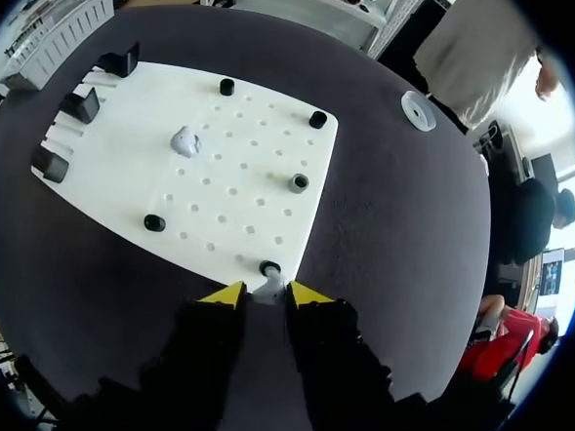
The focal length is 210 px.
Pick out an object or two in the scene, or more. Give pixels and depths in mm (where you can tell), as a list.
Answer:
- small white disc [418, 110]: 222 mm
- small pale earbud [266, 286]

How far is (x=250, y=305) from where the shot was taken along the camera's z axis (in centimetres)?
13.3

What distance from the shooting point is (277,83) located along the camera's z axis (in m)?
0.17

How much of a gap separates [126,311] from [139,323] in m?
0.01

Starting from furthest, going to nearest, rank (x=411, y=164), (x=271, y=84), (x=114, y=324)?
(x=411, y=164) → (x=271, y=84) → (x=114, y=324)

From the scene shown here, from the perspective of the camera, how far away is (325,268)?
15.1cm

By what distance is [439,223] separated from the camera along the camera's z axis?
19.6 cm

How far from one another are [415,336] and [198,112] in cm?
30.6

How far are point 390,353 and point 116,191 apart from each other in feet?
0.93

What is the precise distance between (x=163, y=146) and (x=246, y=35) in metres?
0.18

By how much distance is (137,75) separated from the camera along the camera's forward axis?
0.423ft

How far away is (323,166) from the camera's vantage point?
159 millimetres

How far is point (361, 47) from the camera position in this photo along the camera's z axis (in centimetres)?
110.1

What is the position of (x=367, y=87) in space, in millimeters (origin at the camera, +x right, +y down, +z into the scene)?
(101, -155, 203)

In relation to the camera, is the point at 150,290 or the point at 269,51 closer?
the point at 150,290

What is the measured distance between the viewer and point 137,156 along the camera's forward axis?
12.2 cm

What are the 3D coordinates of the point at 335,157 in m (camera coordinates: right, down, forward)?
(0.041, -0.050, 0.170)

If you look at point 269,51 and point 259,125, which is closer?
point 259,125
